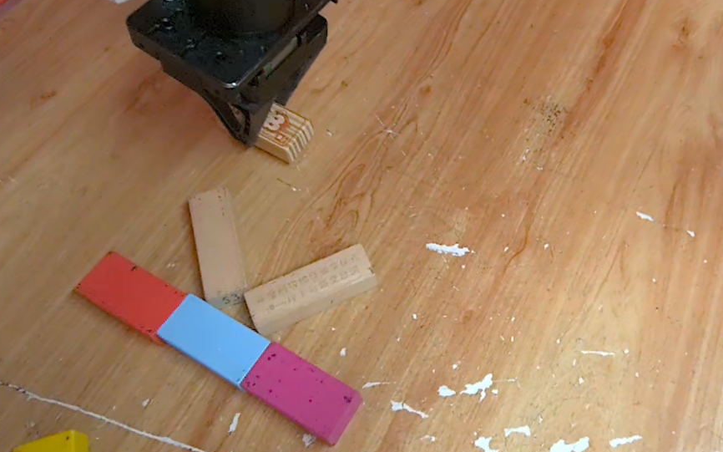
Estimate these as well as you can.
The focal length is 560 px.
Question: Is the surface at (x=165, y=254) farther from the camera than the surface at (x=206, y=89)? Return a boolean.
Answer: true

Question: What is the depth value of the surface at (x=99, y=302)? Measure in centimeters. Reply in plain English.
Answer: Its depth is about 37.5 cm.

Question: How far is the surface at (x=165, y=254) away from the surface at (x=99, y=302)? Measure in centimeters. Reply in plain English.
Answer: About 4.6 cm.

Question: From where this photo was taken, how far away is the surface at (x=164, y=12)? Measure in centimeters. Reply in plain English.
Answer: Around 34.1 cm.

Question: Need the closer of the surface at (x=700, y=366) and the surface at (x=568, y=121) to the camera. Reply in plain English.
Answer: The surface at (x=700, y=366) is closer to the camera.

Question: Quick sanity check: the surface at (x=224, y=391) more than 70 cm out from the camera? Return a boolean.
Answer: false

